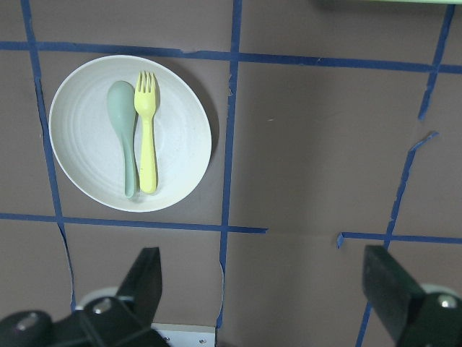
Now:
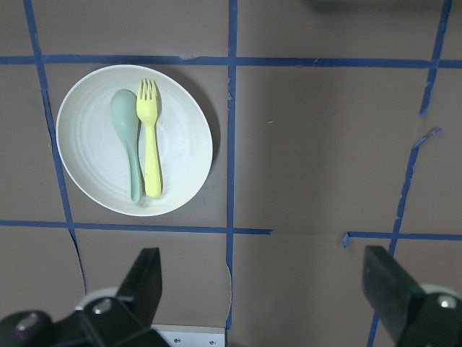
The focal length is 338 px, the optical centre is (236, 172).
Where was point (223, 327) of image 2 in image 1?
[213, 326]
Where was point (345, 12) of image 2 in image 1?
[350, 12]
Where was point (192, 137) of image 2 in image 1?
[190, 133]
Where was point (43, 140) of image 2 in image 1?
[34, 130]
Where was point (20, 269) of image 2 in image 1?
[4, 263]
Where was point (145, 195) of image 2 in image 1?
[139, 190]
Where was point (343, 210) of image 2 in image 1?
[338, 211]
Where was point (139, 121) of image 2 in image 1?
[136, 114]
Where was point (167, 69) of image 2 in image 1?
[168, 61]
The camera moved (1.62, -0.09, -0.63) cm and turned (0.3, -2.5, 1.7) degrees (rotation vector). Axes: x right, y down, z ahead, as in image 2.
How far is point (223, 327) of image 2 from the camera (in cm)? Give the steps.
Match in image 1: (213, 326)
Lens distortion: small
Without the rotation = (213, 326) rotated by (-0.3, 2.5, -1.7) degrees = (232, 328)
Shift in x = 232 - 223 = 9 px, too small to triangulate
Depth: about 56.8 cm
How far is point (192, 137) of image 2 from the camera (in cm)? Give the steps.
Match in image 1: (190, 133)
Lens distortion: small
Without the rotation = (190, 133) rotated by (-0.3, 2.5, -1.7) degrees = (204, 136)
Shift in x = 204 - 192 = 12 px
Pixels from centre = 204 - 236 = -32 px
Depth = (focal length * move right - pixels from centre * move ahead) / shift = (338 * 1.62 - (-32) * (-0.63)) / 12 = (547.56 - 20.16) / 12 = 527.4 / 12 = 43.9 cm
